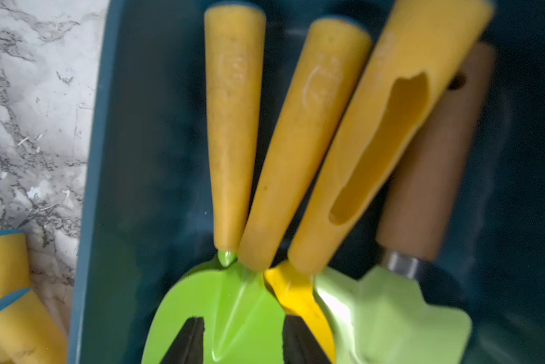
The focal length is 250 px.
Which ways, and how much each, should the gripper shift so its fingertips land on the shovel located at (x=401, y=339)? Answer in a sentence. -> My fingers reach the shovel located at (x=401, y=339) once I move 7.3 cm right, 1.6 cm down and 1.0 cm forward.
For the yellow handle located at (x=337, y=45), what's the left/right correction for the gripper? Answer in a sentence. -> The side-to-side move that centers the gripper on the yellow handle located at (x=337, y=45) is 3.5 cm right.
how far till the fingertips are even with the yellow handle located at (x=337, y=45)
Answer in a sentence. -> For the fingertips to be even with the yellow handle located at (x=337, y=45), the arm must advance 3.8 cm.
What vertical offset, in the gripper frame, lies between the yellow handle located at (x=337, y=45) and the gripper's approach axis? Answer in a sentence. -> In the eye-in-hand camera, the up/down gap between the gripper's aim and the yellow handle located at (x=337, y=45) is 9.2 cm up.
